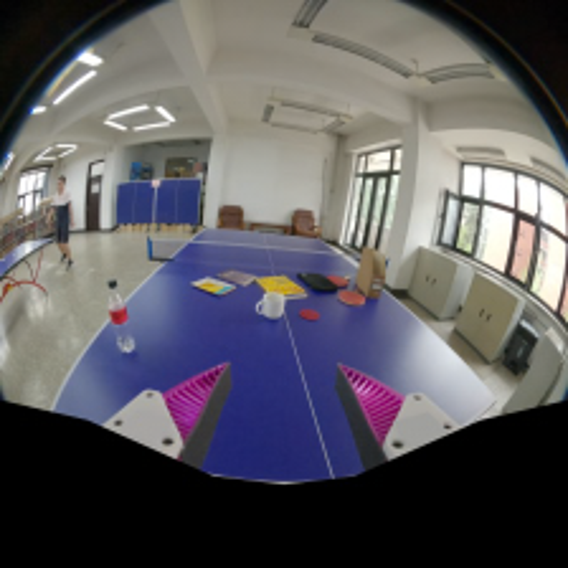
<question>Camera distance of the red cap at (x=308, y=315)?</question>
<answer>3.2 ft</answer>
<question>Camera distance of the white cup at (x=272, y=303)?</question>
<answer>2.9 ft</answer>
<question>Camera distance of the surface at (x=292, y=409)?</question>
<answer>1.6 ft</answer>
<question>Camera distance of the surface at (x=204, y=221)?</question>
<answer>19.8 ft</answer>
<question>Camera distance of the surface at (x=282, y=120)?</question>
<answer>16.4 ft</answer>
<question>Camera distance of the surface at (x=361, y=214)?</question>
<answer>18.5 ft</answer>
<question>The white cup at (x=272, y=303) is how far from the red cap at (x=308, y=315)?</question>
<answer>0.6 ft</answer>
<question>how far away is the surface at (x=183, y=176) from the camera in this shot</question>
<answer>24.4 ft</answer>
